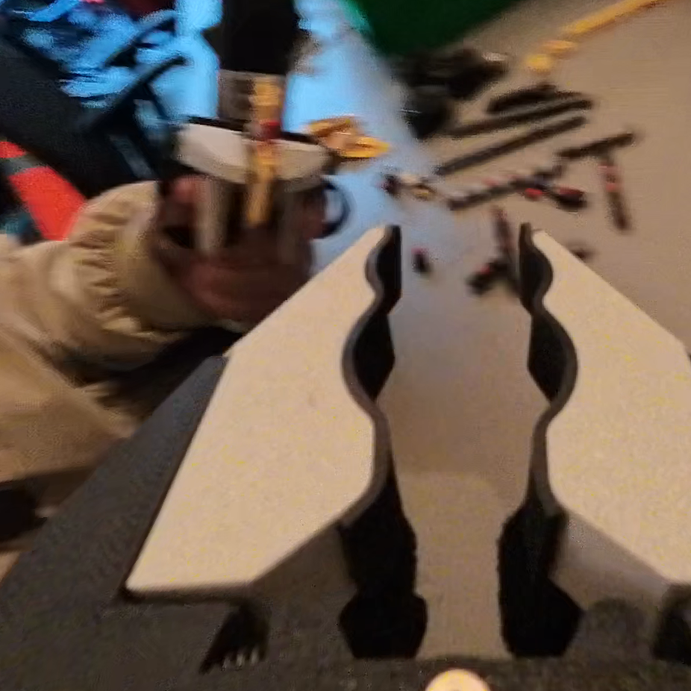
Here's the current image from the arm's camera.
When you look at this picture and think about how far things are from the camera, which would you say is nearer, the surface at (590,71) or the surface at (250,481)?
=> The surface at (250,481)
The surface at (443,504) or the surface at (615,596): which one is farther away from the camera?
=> The surface at (443,504)
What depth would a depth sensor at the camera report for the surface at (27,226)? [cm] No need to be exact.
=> 307 cm
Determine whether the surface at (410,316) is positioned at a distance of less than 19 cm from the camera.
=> No
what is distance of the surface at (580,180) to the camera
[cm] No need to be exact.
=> 35 cm
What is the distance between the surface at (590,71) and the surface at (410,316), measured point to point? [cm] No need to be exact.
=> 24 cm
